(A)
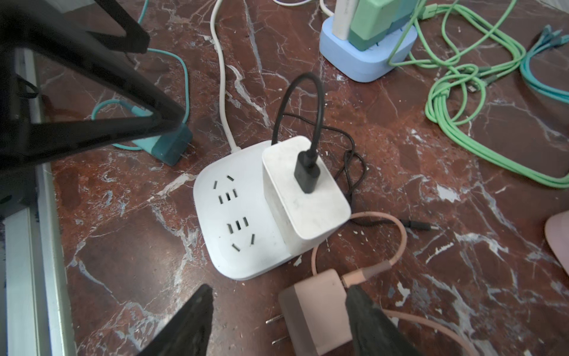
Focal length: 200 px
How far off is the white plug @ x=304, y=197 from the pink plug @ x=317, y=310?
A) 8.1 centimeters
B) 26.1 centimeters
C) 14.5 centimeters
A)
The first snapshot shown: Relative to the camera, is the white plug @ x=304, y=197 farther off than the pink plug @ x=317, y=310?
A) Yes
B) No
B)
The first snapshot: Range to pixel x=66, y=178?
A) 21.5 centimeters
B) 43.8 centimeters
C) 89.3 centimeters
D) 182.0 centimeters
A)
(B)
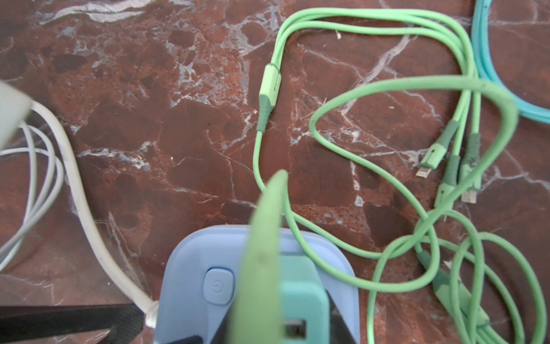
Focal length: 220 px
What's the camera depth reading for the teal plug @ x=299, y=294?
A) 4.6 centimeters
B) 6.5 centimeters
B)
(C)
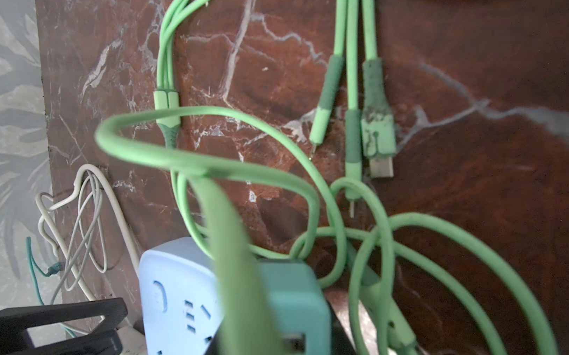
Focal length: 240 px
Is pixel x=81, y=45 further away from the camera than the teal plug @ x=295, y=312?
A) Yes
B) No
A)
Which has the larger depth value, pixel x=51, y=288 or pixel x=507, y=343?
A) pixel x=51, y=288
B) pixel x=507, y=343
A)
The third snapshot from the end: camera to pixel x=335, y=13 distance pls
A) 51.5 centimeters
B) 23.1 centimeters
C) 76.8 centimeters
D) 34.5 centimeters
B)
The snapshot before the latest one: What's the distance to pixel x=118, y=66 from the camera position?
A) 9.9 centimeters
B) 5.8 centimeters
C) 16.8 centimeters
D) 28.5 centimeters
C)
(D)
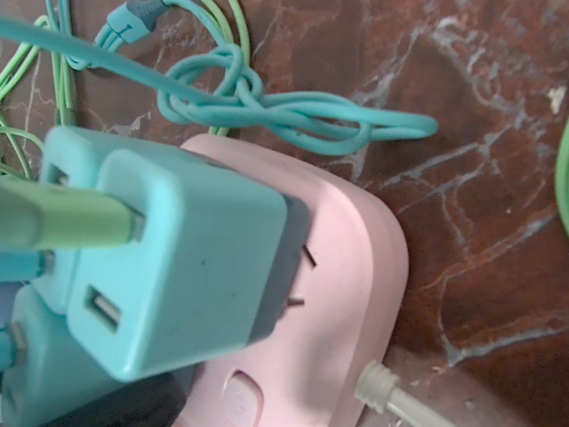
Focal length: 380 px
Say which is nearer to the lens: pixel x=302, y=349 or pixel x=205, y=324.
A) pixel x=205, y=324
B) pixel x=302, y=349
A)
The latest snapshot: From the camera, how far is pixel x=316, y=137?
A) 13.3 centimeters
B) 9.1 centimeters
A)
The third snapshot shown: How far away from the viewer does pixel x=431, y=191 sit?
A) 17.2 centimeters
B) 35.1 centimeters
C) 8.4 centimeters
C)
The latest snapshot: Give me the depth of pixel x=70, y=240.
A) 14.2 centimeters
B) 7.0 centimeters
B)
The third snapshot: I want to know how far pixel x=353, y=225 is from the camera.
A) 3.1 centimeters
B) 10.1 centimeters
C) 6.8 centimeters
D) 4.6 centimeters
B)
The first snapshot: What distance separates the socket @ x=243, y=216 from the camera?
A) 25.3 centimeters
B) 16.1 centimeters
B)
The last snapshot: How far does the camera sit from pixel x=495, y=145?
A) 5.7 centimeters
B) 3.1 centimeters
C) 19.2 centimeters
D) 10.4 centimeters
D)
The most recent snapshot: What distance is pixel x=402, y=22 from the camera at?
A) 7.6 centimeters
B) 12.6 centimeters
B)
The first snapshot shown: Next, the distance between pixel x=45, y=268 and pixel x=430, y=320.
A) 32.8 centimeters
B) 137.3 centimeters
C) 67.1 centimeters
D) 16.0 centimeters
A)
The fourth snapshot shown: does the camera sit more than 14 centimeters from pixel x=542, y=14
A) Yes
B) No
B)
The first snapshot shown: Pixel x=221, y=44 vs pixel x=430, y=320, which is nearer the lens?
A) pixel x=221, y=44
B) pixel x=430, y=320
B)
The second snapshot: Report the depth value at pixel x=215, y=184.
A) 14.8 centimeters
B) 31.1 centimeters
A)
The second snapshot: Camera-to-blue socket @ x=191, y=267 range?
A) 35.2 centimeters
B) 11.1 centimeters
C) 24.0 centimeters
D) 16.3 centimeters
B)
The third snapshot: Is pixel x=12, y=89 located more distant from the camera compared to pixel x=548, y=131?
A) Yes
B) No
A)
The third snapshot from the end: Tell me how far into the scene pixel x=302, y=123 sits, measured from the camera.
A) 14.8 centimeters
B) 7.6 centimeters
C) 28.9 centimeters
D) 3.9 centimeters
A)
